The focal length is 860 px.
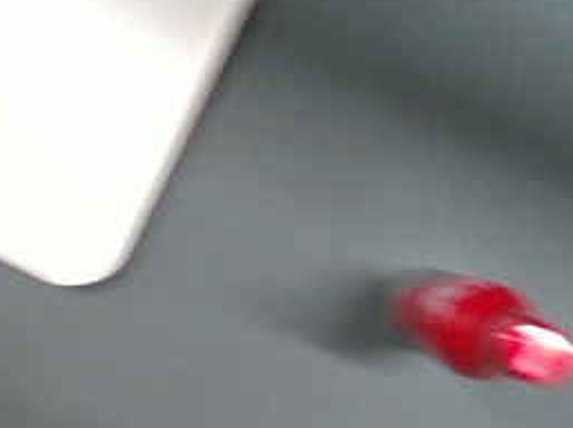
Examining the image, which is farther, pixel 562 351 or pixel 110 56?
pixel 110 56

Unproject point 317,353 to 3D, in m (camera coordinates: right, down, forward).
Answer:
(0.019, 0.091, 0.564)

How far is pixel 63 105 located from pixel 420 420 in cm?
31.0

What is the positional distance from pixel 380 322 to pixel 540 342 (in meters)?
0.194

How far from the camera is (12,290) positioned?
0.547 metres

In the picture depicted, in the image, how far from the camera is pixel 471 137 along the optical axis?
0.576m

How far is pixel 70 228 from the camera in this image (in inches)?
21.70

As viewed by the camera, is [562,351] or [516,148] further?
[516,148]

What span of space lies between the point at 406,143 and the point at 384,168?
2.1 cm

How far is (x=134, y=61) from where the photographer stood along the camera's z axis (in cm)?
55.7

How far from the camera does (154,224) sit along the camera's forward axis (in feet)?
1.825

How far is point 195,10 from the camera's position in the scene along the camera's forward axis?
56.1 centimetres

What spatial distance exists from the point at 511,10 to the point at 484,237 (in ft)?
0.470

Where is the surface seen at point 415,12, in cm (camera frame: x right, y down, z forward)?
(7.9, -12.5, 57.4)

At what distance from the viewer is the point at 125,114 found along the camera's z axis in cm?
55.6

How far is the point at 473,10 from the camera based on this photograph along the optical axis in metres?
0.577

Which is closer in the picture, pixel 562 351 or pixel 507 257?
pixel 562 351

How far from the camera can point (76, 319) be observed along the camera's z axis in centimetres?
55.0

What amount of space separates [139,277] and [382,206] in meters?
0.163

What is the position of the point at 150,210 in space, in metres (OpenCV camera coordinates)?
(-0.089, -0.002, 0.556)

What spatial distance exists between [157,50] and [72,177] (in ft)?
0.321
